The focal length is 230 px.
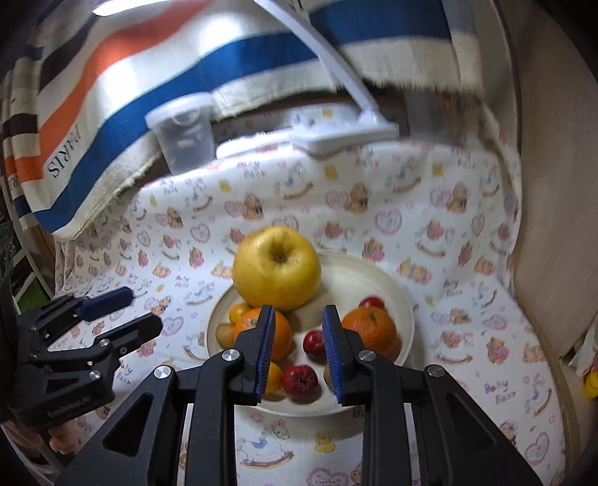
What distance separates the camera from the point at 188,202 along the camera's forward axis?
0.29 metres

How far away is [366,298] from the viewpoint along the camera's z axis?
21.4 centimetres

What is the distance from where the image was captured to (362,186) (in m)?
0.25

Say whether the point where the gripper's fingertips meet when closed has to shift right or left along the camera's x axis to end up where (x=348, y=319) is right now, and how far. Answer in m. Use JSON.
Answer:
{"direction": "right", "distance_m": 0.039}

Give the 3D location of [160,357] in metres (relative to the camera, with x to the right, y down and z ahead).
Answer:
(-0.154, 0.117, 0.203)

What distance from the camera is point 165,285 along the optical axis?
316 millimetres

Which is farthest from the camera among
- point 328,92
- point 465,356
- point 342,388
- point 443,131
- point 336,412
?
point 328,92

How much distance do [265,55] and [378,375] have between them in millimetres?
365

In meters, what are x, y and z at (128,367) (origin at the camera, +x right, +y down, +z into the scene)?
(-0.199, 0.135, 0.188)

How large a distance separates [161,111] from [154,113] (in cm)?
1.5

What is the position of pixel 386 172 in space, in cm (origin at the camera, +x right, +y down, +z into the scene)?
(10.0, -9.2, 23.9)

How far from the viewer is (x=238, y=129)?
34.1 centimetres

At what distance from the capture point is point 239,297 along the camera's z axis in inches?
9.81

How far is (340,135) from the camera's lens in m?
0.22

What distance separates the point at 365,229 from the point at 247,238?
0.490 ft

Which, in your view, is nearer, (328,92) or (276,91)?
(276,91)

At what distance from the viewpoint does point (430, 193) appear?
23.9 cm

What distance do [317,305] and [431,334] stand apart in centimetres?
12.7

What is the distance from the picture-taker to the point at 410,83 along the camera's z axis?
0.535 ft

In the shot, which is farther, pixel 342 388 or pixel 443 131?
pixel 443 131

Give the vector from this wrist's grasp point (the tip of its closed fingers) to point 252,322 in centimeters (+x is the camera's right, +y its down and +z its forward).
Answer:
(-4.0, 2.2, 5.2)

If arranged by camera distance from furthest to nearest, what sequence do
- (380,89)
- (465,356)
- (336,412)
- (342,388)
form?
(380,89) → (465,356) → (336,412) → (342,388)

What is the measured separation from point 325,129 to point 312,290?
0.18 metres

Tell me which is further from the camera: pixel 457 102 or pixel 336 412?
pixel 457 102

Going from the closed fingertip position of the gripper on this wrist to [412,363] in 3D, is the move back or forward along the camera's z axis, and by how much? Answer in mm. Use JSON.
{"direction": "forward", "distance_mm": 43}

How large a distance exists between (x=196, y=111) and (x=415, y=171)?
0.29 metres

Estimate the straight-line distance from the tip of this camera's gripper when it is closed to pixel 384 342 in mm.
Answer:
75
